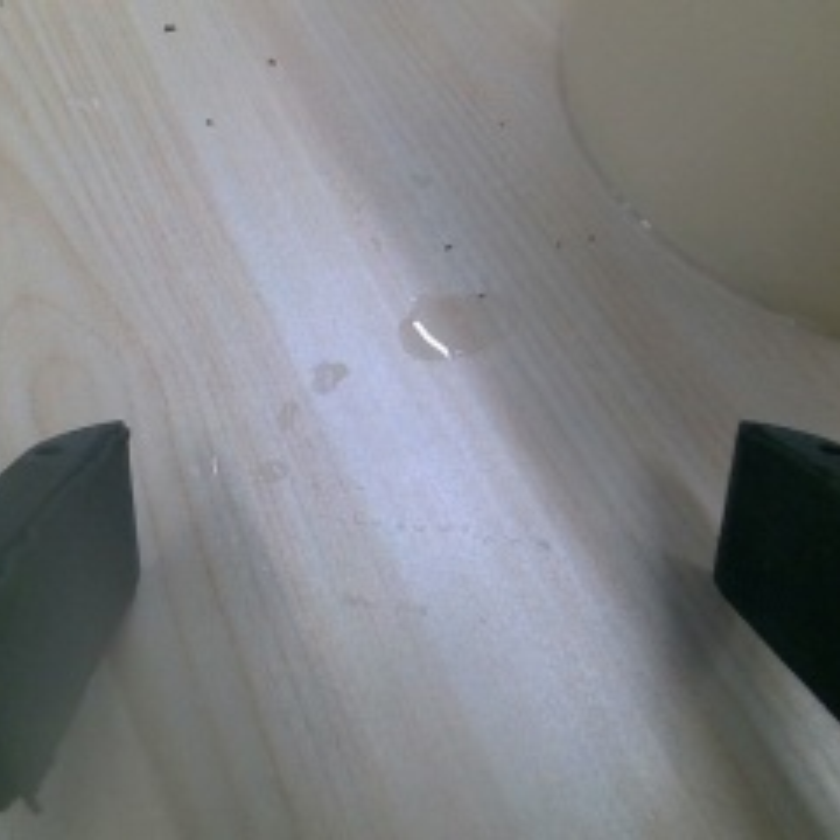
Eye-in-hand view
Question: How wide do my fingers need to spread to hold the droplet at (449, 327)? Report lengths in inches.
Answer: approx. 0.6 inches

